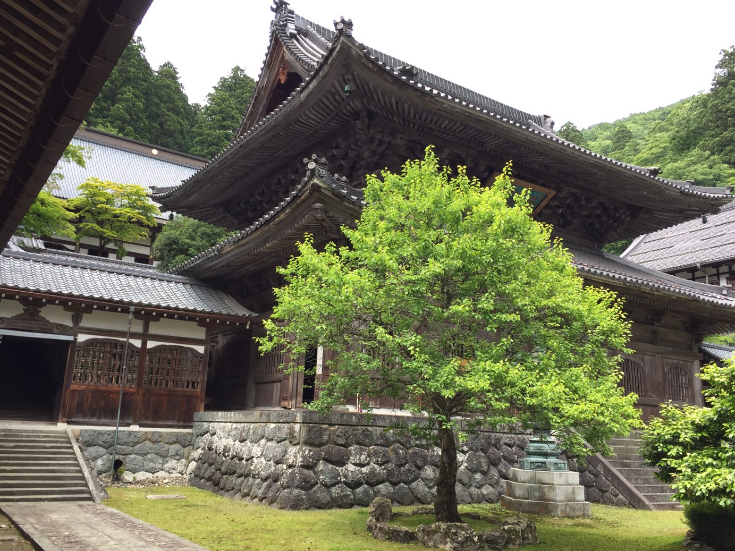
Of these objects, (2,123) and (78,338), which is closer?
(2,123)

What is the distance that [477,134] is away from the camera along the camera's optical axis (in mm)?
13085

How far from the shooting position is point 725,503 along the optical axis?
6.31 m

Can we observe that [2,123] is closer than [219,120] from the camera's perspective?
Yes

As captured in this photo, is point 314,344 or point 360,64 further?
point 360,64

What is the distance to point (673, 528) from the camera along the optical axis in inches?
384

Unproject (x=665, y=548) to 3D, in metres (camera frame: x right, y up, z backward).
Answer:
(4.15, -3.79, -8.02)

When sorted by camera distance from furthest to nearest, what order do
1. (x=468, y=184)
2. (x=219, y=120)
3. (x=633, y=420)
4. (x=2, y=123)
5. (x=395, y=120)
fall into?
(x=219, y=120)
(x=395, y=120)
(x=468, y=184)
(x=633, y=420)
(x=2, y=123)

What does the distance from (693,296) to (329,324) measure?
1108 cm

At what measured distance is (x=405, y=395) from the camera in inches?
357

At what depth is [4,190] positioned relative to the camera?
15.1ft

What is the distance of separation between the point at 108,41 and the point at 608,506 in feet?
41.3

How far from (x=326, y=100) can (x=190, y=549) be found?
8.91m

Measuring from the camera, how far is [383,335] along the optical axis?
7410 millimetres

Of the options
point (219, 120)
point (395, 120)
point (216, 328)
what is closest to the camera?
point (395, 120)

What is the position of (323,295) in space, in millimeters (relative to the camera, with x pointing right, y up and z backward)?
(-593, -267, -7821)

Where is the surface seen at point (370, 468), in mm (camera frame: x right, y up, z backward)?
(57, -3502, -10441)

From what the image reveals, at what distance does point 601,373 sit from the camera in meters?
8.78

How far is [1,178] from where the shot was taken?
4438 millimetres

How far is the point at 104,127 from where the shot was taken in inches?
1674

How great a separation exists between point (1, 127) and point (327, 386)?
5.50 metres

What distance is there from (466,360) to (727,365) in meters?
3.46

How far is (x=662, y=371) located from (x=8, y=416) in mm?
17696
